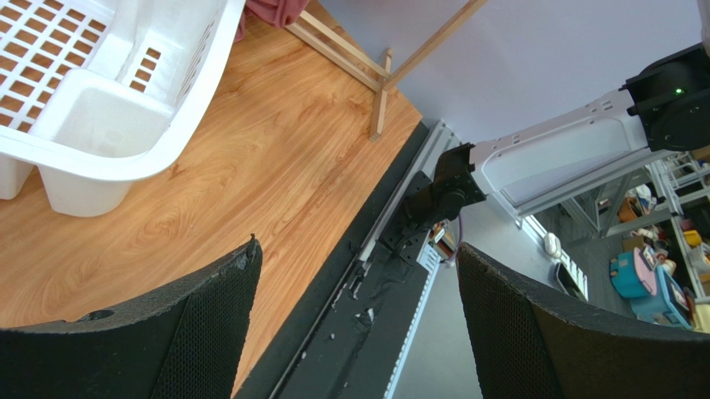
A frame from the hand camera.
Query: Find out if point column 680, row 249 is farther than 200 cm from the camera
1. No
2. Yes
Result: 2. Yes
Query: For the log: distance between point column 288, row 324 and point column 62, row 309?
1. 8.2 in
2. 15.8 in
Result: 1. 8.2 in
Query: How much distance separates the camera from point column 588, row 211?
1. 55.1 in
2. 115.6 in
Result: 2. 115.6 in
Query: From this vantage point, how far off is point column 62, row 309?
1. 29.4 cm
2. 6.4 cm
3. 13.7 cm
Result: 1. 29.4 cm
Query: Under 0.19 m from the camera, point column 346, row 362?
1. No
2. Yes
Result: 1. No
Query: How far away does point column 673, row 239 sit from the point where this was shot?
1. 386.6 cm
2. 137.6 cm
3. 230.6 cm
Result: 1. 386.6 cm
